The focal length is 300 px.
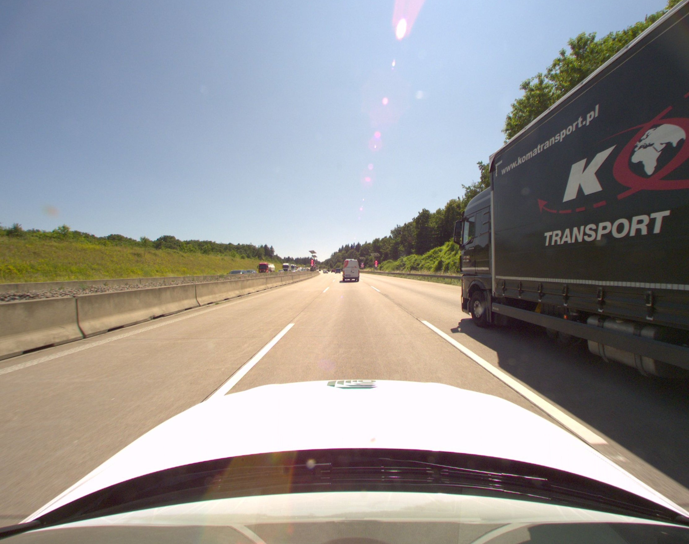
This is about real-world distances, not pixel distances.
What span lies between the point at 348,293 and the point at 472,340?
1314cm

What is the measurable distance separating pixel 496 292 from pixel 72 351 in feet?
30.5

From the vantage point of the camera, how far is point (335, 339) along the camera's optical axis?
6533 mm

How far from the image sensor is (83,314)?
744 centimetres

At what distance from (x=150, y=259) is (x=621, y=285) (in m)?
61.8

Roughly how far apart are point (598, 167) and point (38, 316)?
10.2m

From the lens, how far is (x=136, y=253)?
50.8 metres

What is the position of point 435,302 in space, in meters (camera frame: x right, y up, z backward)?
(3.95, -1.30, -12.97)

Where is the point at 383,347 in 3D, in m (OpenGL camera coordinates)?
(0.77, -1.45, -5.90)

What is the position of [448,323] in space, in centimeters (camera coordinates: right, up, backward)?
(280, -137, -804)

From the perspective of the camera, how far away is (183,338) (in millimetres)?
7084

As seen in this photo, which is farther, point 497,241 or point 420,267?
point 420,267

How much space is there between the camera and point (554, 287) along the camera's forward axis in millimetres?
4622

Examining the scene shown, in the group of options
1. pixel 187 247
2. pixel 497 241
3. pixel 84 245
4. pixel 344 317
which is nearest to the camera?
pixel 497 241

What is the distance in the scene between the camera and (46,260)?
32.2 m

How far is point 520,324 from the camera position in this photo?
5.81 metres

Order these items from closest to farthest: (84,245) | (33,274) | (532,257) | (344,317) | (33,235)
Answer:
(532,257)
(344,317)
(33,274)
(33,235)
(84,245)

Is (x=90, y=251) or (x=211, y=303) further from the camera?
(x=90, y=251)

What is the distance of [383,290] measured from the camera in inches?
834

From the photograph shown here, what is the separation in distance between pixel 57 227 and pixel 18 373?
5005 cm

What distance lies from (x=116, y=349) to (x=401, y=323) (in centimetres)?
651

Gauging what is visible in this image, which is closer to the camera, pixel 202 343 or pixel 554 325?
pixel 554 325

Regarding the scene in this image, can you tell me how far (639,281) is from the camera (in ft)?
10.9
